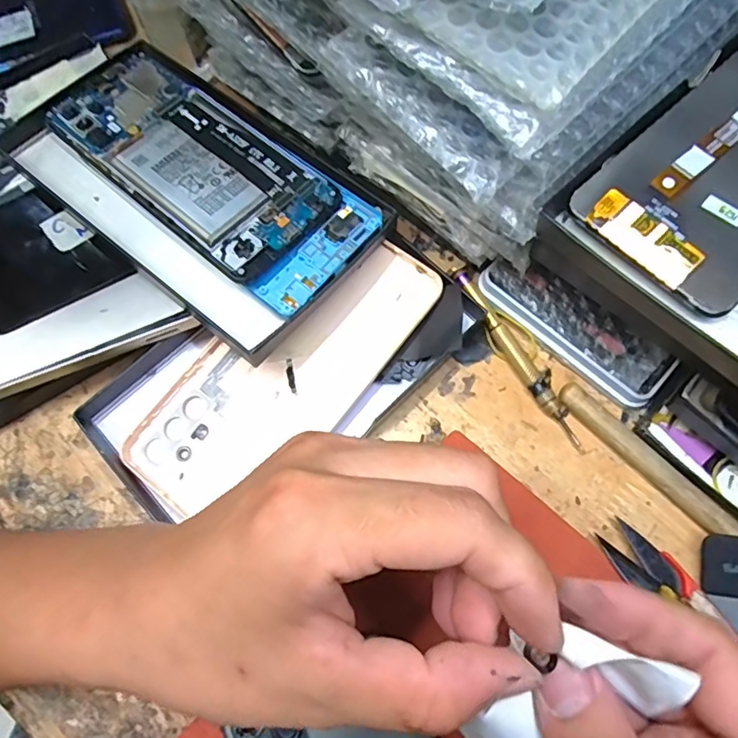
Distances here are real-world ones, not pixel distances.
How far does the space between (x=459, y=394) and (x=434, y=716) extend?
5.95 inches

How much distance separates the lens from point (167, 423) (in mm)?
267

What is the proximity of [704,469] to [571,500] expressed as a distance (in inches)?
2.43

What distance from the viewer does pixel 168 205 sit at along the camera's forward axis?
0.264m

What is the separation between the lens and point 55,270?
273 mm

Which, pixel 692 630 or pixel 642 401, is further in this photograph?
pixel 642 401

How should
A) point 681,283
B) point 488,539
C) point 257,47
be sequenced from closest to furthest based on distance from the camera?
point 488,539 < point 681,283 < point 257,47

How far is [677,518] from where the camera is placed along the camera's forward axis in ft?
0.821

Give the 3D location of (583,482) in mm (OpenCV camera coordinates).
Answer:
(99, 53, 257)

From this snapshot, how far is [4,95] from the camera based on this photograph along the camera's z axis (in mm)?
310

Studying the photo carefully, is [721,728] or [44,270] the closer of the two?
[721,728]

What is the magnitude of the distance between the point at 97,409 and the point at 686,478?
27.2 centimetres

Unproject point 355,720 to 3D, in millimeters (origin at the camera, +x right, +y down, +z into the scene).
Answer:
(-4, 94, 149)

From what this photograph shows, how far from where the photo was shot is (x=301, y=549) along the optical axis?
135 millimetres

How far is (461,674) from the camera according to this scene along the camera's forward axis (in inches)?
5.85

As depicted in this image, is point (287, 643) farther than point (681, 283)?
No

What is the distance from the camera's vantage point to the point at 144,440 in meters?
0.263

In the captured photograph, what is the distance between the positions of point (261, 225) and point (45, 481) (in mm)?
158

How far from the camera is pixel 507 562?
0.469ft

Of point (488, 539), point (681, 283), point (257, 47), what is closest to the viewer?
point (488, 539)

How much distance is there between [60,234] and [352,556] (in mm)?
237

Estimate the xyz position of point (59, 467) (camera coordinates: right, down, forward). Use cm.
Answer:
(-14.8, 4.7, 26.5)

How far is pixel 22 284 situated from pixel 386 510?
229 mm
